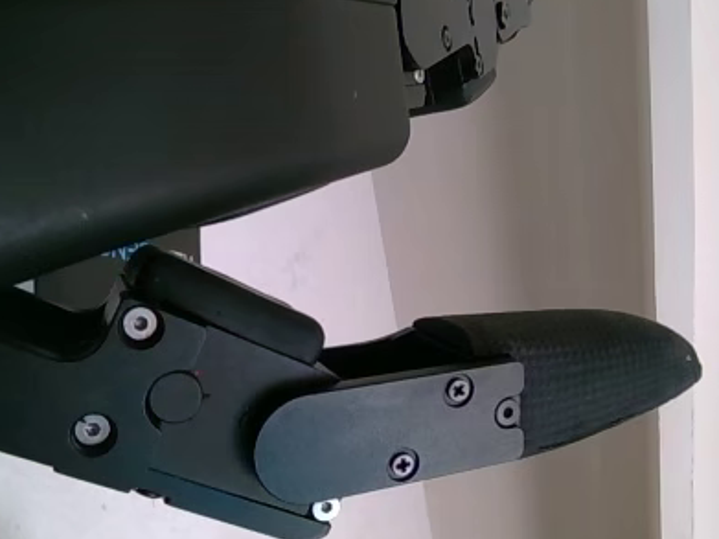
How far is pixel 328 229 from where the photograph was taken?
1.405 ft

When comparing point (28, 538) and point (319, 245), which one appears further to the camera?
point (319, 245)

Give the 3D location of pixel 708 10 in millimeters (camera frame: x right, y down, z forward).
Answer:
(209, -155, 442)

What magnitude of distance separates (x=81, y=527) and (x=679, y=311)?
14.80 inches

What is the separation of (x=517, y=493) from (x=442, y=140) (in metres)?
0.280

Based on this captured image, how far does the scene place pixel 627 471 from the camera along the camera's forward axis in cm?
52.8

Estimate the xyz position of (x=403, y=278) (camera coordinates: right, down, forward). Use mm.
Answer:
(33, 7, 540)

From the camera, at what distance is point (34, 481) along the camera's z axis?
0.192 m

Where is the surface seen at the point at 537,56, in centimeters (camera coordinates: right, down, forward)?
(11.4, -13.7, 47.2)

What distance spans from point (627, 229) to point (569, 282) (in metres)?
0.053

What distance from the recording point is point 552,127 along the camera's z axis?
0.483 meters

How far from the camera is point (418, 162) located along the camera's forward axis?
51.5cm

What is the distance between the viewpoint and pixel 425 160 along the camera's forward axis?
0.513 m

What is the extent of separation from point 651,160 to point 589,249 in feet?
0.273

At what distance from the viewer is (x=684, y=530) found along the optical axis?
49.2cm

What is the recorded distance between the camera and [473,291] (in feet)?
1.740

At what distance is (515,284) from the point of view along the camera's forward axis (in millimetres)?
520

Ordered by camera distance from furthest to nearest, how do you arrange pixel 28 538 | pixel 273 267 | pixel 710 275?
pixel 710 275, pixel 273 267, pixel 28 538

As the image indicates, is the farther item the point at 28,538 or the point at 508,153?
the point at 508,153

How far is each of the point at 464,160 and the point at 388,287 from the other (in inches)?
4.17

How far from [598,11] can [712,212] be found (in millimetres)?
148

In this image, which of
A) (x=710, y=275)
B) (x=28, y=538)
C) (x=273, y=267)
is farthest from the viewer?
(x=710, y=275)

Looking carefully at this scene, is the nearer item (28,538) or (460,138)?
(28,538)
